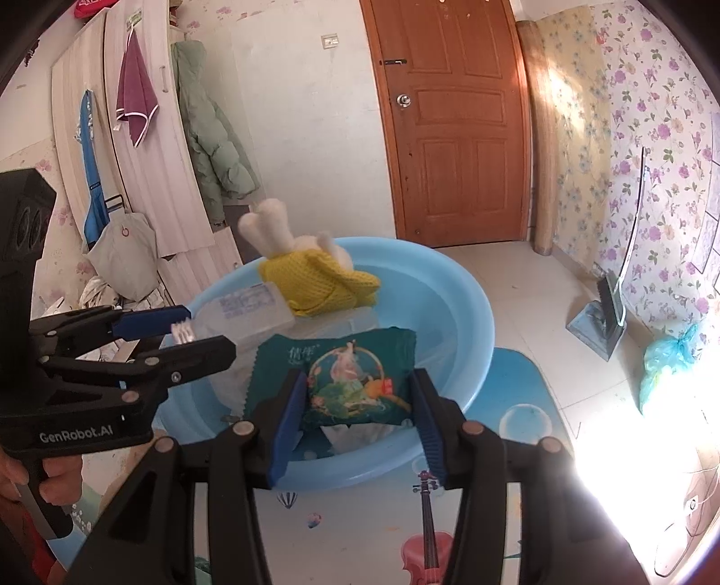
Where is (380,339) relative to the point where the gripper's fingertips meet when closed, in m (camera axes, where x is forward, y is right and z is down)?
(0.003, 0.010, -0.019)

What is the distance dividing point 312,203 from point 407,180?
0.543 meters

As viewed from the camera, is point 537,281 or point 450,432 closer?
point 450,432

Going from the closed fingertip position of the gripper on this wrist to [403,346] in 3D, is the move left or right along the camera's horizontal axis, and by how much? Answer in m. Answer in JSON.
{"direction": "right", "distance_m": 0.021}

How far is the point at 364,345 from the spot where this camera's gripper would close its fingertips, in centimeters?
1.7

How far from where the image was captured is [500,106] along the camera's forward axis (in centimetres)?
108.6

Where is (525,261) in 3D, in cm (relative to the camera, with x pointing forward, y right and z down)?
(137.4, 98.0, -24.0)

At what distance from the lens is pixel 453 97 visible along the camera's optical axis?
3.565 ft

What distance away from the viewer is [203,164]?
3.061ft

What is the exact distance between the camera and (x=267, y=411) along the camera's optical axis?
3.44 inches

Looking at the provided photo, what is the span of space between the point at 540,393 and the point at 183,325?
29.5 cm

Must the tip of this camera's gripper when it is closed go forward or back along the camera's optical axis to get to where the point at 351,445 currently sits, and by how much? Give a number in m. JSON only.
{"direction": "back", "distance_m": 0.019}

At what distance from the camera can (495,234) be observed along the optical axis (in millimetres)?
1561

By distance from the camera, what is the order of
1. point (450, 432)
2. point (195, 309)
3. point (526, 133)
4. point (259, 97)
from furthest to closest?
point (526, 133) > point (259, 97) > point (195, 309) > point (450, 432)

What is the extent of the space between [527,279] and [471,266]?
1.066 feet

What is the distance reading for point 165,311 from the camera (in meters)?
0.155

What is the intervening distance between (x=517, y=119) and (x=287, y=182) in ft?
4.534

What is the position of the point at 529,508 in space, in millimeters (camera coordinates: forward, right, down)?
(46, 46, 54)

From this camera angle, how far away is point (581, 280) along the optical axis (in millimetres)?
1137

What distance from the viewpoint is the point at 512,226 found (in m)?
1.522

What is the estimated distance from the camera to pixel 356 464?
97 millimetres

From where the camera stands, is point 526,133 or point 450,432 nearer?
point 450,432

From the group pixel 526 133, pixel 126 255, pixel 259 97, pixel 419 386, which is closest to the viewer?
pixel 419 386

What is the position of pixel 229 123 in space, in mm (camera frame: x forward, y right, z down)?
(1046, -633, -890)

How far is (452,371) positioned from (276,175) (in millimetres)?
1477

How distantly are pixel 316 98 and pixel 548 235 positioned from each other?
1.514 metres

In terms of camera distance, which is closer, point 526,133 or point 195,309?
point 195,309
